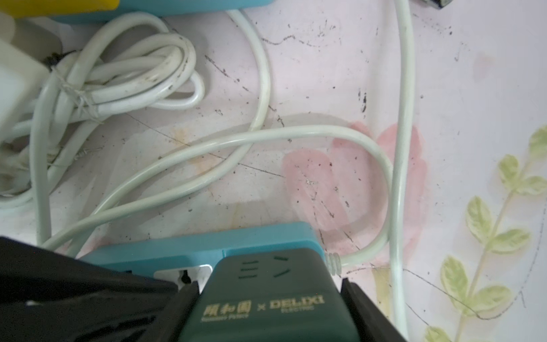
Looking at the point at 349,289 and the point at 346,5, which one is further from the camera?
the point at 346,5

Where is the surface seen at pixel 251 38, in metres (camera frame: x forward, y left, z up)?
(0.150, 0.015, 0.083)

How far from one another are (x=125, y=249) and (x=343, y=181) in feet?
0.504

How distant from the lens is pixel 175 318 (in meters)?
0.077

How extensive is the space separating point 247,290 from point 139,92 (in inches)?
4.68

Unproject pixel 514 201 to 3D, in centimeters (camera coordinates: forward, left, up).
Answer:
(16.9, -17.6, -2.1)

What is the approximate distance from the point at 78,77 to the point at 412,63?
0.676ft

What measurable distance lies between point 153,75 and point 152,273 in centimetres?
10.5

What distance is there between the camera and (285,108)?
157 millimetres

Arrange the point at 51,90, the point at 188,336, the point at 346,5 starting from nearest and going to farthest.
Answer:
the point at 188,336, the point at 51,90, the point at 346,5

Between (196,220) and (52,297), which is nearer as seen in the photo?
(52,297)

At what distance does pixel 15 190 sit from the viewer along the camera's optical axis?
13.7cm

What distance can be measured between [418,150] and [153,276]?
0.189m

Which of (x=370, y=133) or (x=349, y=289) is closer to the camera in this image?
(x=349, y=289)

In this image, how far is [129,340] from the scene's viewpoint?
2.60 inches

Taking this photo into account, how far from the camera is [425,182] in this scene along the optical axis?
0.165 metres

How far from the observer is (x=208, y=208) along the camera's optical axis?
0.521 ft

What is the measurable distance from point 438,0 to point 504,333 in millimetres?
228

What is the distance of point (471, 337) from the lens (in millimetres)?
174

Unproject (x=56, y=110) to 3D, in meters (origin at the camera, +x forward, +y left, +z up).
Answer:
(0.121, 0.121, 0.031)

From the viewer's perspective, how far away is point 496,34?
0.530 ft

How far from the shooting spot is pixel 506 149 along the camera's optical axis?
0.547 ft

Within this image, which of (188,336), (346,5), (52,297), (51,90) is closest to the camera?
(188,336)
